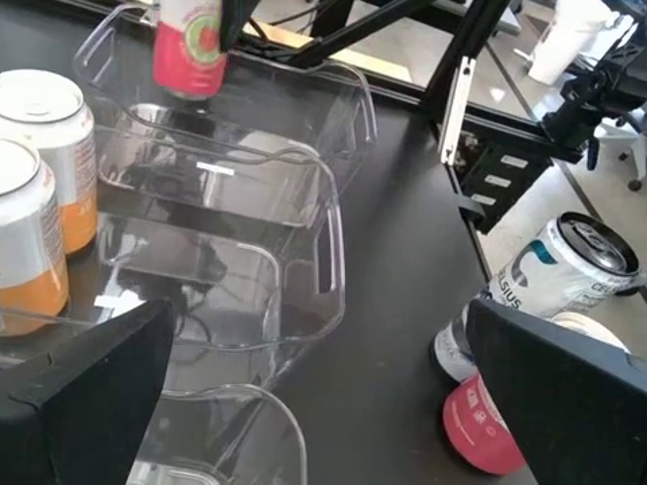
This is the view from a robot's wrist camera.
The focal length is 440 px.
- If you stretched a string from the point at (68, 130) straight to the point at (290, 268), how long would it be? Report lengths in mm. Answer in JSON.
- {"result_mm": 204}
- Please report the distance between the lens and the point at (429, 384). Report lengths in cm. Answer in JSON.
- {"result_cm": 39.2}
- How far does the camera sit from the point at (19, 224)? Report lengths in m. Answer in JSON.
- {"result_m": 0.213}
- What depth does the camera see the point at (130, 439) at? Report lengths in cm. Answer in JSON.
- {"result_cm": 8.0}
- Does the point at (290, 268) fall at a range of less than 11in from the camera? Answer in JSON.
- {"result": false}
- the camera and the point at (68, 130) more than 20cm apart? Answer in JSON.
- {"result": true}
